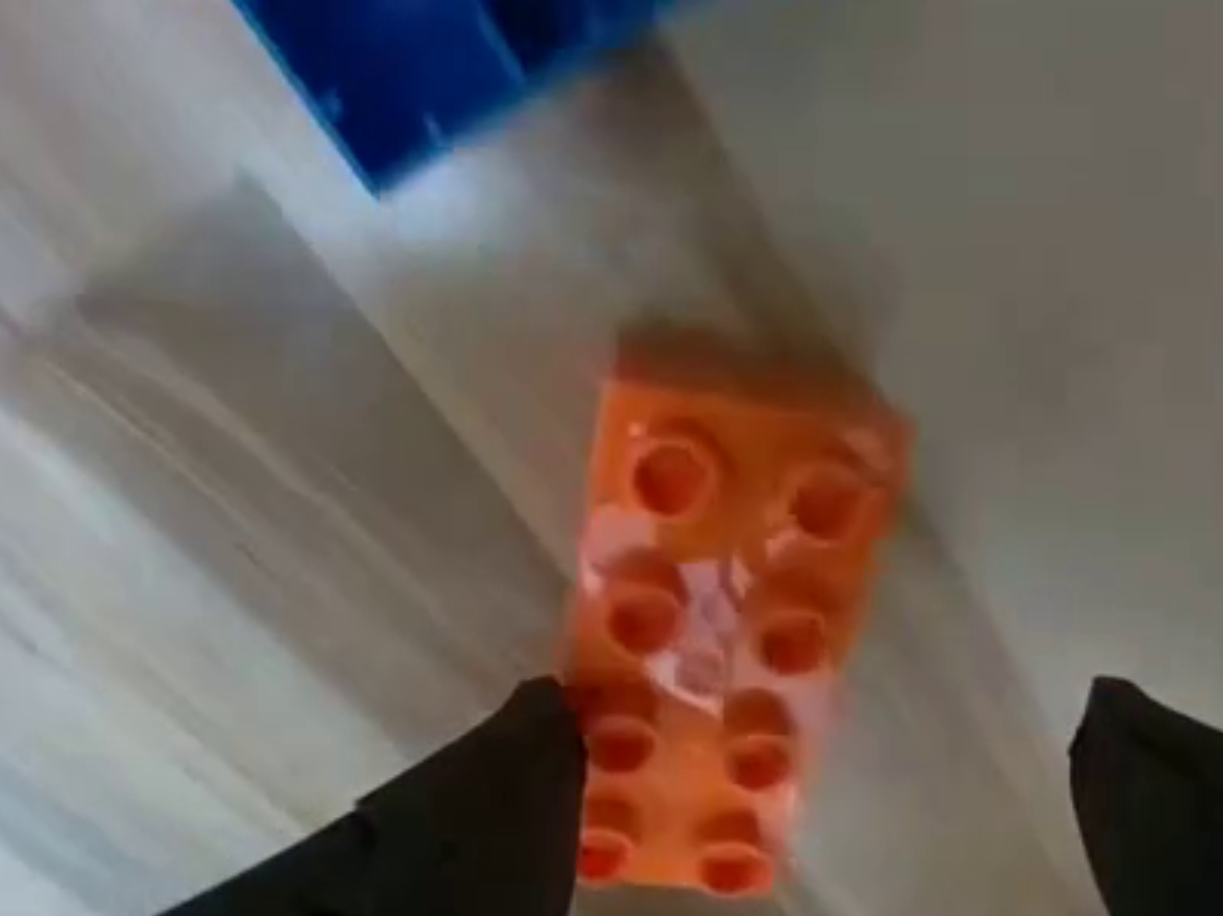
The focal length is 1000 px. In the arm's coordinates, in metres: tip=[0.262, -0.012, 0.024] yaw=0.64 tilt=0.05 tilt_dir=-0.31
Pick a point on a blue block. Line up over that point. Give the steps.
Blue block: at (433, 71)
Going straight down, the gripper lands at: (821, 720)
Error right in the image ≈ -0.035 m
Error up in the image ≈ 0.066 m
Image right, in the arm's axes = (cos(yaw), sin(yaw)) = (cos(0.64), sin(0.64)) = (0.802, 0.597)
Image up, in the arm's axes = (-sin(yaw), cos(yaw)) = (-0.597, 0.802)
Move = error right * image right + error up * image up = -0.035 * (0.802, 0.597) + 0.066 * (-0.597, 0.802) = (-0.067, 0.032) m
New position = tip + move = (0.262, -0.012) + (-0.067, 0.032) = (0.195, 0.020) m
Distance to move = sqrt((-0.067)^2 + 0.032^2) = 0.074 m
Lined up already (within 0.02 m)? 0.074 >= 0.02, so no
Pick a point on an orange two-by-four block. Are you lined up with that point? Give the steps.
Orange two-by-four block: at (709, 626)
Going straight down, the gripper lands at: (821, 720)
Error right in the image ≈ -0.013 m
Error up in the image ≈ 0.012 m
Image right, in the arm's axes = (cos(yaw), sin(yaw)) = (cos(0.64), sin(0.64)) = (0.802, 0.597)
Image up, in the arm's axes = (-sin(yaw), cos(yaw)) = (-0.597, 0.802)
Move = error right * image right + error up * image up = -0.013 * (0.802, 0.597) + 0.012 * (-0.597, 0.802) = (-0.018, 0.002) m
New position = tip + move = (0.262, -0.012) + (-0.018, 0.002) = (0.244, -0.010) m
Distance to move = sqrt((-0.018)^2 + 0.002^2) = 0.018 m
Lined up (within 0.02 m)? 0.018 < 0.02, so yes
